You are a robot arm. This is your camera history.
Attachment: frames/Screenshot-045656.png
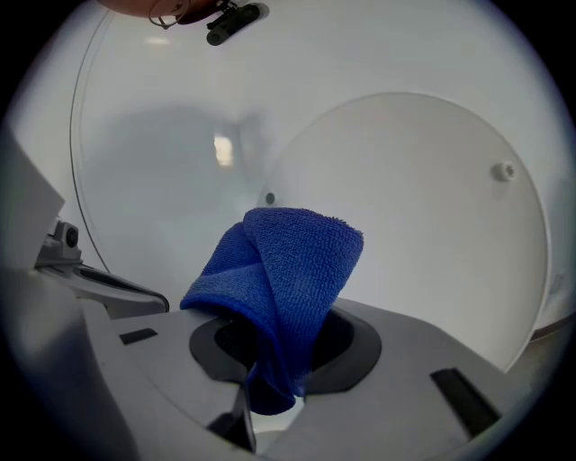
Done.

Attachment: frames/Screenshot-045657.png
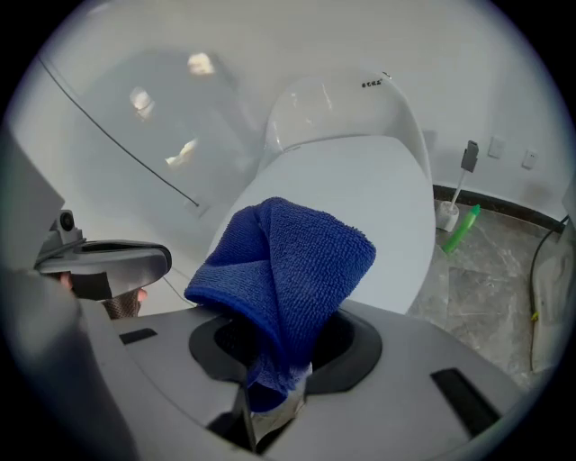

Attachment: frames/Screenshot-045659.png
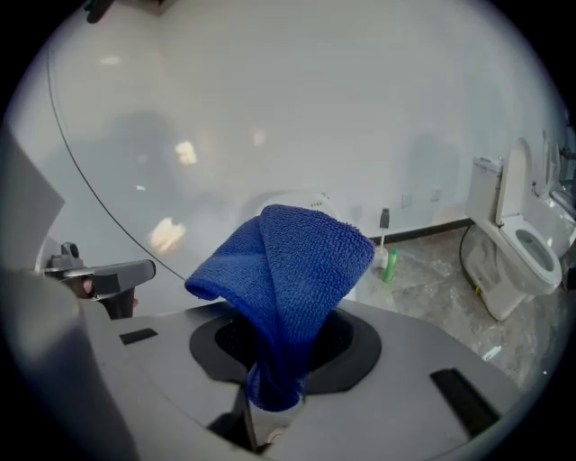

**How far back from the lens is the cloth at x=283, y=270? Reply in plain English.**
Looking through the camera, the cloth at x=283, y=270 is about 7.3cm away.

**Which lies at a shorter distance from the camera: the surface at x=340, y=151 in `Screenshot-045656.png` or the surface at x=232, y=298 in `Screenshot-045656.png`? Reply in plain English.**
The surface at x=340, y=151 in `Screenshot-045656.png` and the surface at x=232, y=298 in `Screenshot-045656.png` differ in depth, and the closer of them is the surface at x=232, y=298 in `Screenshot-045656.png`.

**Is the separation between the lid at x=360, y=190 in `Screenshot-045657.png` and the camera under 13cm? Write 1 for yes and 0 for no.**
0

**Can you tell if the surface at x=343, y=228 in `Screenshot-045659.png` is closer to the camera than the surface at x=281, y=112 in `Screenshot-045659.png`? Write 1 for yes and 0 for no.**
1

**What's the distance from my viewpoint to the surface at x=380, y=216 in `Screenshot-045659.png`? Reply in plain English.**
The range from the camera to the surface at x=380, y=216 in `Screenshot-045659.png` is 85.2cm.

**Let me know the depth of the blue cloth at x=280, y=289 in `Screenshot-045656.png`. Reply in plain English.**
The distance between the camera and the blue cloth at x=280, y=289 in `Screenshot-045656.png` comes out to 7.2cm.

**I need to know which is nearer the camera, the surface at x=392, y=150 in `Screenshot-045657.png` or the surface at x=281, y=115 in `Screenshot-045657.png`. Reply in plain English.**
In the depth comparison of the surface at x=392, y=150 in `Screenshot-045657.png` and the surface at x=281, y=115 in `Screenshot-045657.png`, the closer one is the surface at x=392, y=150 in `Screenshot-045657.png`.

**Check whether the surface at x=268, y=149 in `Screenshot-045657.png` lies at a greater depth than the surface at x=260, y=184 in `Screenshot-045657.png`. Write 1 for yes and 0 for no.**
1

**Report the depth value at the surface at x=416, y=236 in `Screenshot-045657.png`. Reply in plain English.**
The surface at x=416, y=236 in `Screenshot-045657.png` sits 13.3cm from the camera.

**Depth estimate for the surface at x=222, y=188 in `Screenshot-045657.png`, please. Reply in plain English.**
The surface at x=222, y=188 in `Screenshot-045657.png` has a depth from the camera of 67.0cm.

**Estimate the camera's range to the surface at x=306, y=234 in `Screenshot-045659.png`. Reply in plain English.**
Measured from the camera, the surface at x=306, y=234 in `Screenshot-045659.png` is 7.8cm away.

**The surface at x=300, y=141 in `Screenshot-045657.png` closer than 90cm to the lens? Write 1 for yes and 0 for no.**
1

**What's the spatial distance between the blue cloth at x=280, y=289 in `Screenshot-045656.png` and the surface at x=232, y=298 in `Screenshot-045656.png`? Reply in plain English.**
The direct distance between the blue cloth at x=280, y=289 in `Screenshot-045656.png` and the surface at x=232, y=298 in `Screenshot-045656.png` works out to 2.7cm.

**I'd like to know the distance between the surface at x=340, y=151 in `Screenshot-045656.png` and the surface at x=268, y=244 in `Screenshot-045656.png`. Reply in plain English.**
The surface at x=268, y=244 in `Screenshot-045656.png` lies at a distance from the surface at x=340, y=151 in `Screenshot-045656.png` of about 43.5cm.

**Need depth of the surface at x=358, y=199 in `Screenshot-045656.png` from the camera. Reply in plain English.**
The depth of the surface at x=358, y=199 in `Screenshot-045656.png` is 40.1cm.

